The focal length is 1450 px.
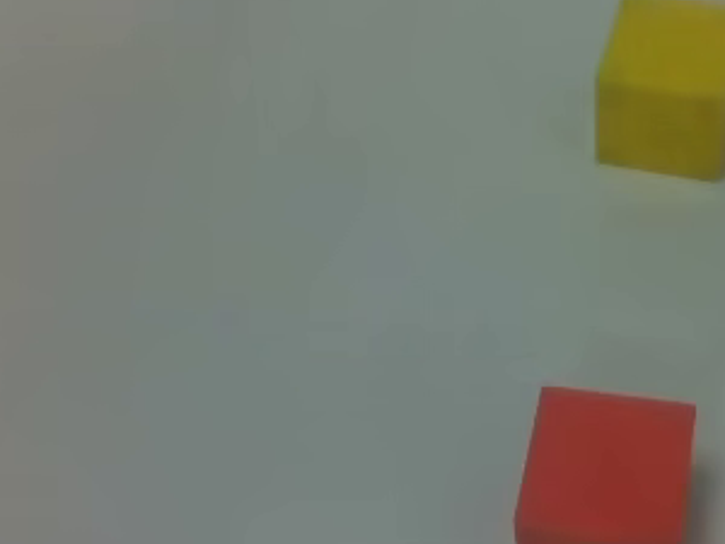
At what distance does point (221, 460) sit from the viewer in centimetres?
41.3

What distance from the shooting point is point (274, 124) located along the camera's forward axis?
0.494 meters

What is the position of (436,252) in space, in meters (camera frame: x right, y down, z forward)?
(0.023, -0.006, 0.452)

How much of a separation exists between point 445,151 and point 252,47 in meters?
0.087

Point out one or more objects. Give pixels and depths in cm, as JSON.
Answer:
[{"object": "red cube", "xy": [607, 496], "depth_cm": 35.2}]

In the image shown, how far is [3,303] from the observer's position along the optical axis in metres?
0.458

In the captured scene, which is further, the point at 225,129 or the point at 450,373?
the point at 225,129

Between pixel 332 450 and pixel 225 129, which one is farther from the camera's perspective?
pixel 225 129

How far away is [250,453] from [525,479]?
90 mm

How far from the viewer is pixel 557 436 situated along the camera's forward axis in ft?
1.192

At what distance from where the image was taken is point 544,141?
0.476 metres

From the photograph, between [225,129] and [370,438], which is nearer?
[370,438]

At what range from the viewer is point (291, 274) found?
45.3 cm

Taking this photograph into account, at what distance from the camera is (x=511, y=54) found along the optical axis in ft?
1.652

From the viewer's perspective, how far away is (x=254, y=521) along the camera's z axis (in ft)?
1.311

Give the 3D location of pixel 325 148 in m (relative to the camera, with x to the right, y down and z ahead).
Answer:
(-0.012, -0.041, 0.484)

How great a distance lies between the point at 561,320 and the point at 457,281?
0.115 ft

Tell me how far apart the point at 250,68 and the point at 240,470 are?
162 mm
